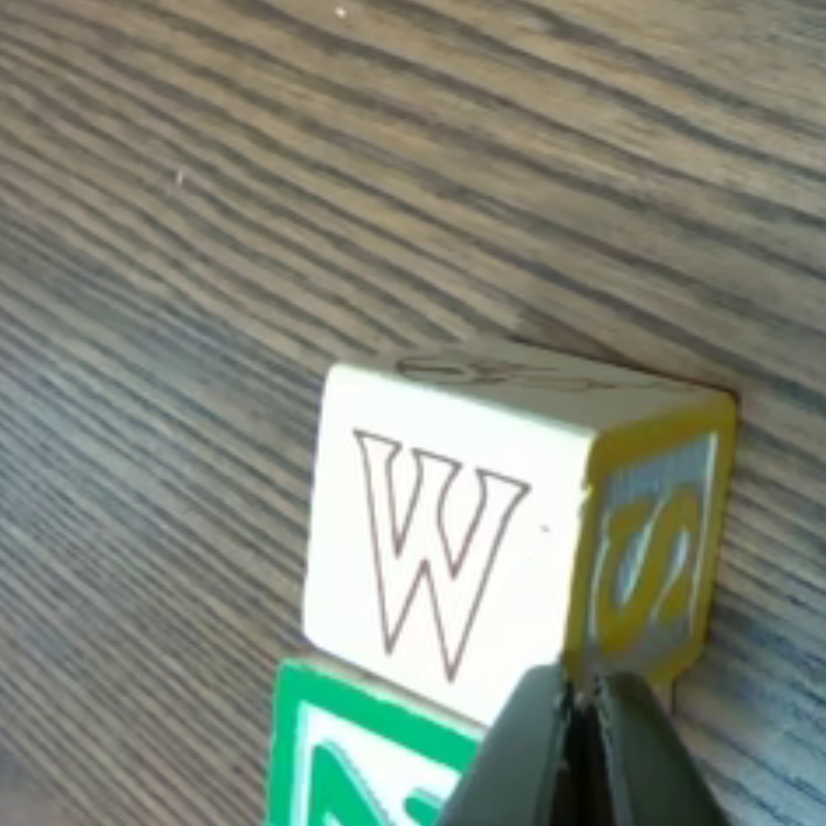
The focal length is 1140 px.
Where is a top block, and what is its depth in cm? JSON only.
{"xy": [523, 463], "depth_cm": 9.7}
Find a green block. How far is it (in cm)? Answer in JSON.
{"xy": [372, 754], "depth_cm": 10.7}
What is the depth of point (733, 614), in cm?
12.0
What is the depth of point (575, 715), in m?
0.09
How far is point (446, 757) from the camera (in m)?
0.10
